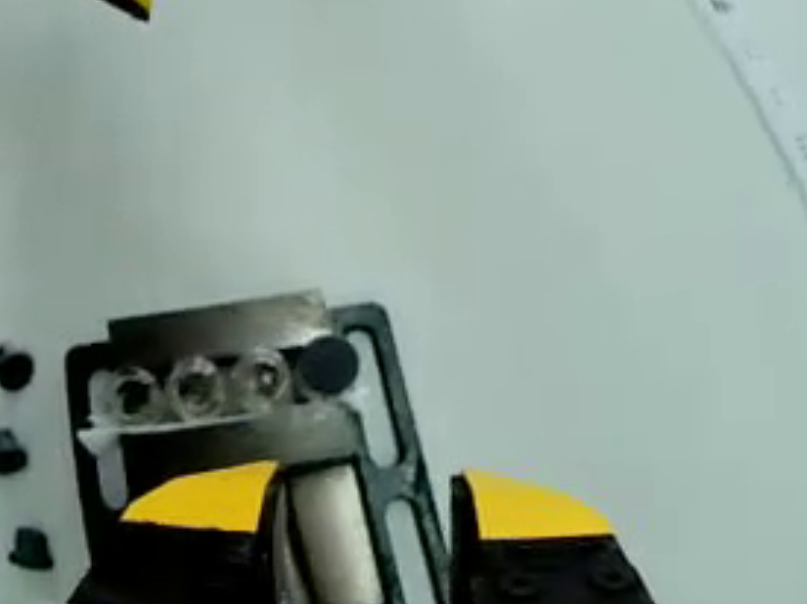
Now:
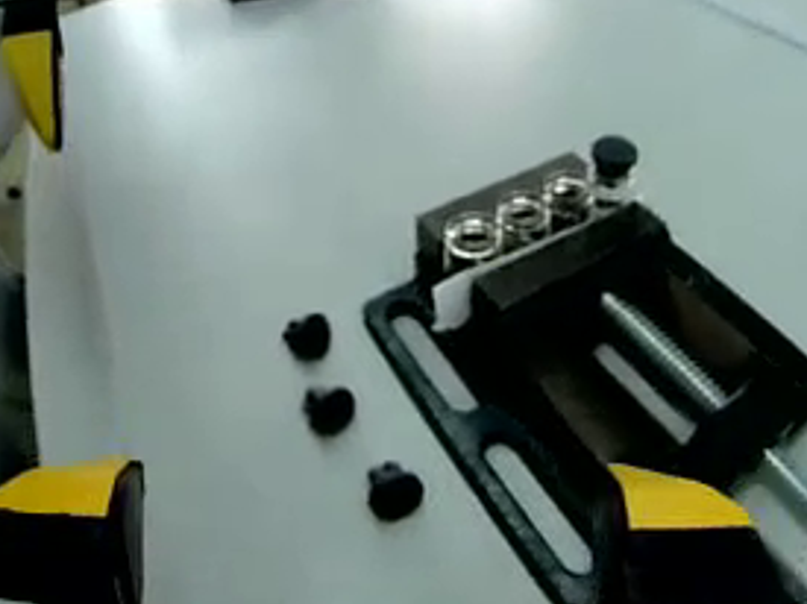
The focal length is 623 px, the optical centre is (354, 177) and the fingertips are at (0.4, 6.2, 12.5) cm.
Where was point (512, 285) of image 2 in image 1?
[162, 457]
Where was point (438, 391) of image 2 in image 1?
[99, 479]
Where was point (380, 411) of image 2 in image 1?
[48, 471]
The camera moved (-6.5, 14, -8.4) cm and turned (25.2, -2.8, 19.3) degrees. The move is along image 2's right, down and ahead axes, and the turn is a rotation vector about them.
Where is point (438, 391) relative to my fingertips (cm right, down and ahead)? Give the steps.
Match in image 1: (99, 479)
Lens distortion: too large to triangulate
Estimated depth ~ 22.1 cm
Right of the camera ~ 3.1 cm
Down from the camera ~ 8.0 cm
Offset = (right, down, depth) - fingertips = (3.1, 8.0, 22.1) - (0.4, 6.2, 12.5) = (2.7, 1.8, 9.6) cm
Is that point where the fingertips would close? no
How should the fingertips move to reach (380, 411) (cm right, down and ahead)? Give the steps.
Match in image 1: (48, 471)
Lens distortion: too large to triangulate
Estimated depth ~ 22.0 cm
Right of the camera ~ 0.9 cm
Down from the camera ~ 8.7 cm
Offset = (right, down, depth) - fingertips = (0.9, 8.7, 22.0) - (0.4, 6.2, 12.5) = (0.5, 2.5, 9.5) cm
Is that point where the fingertips would close? no
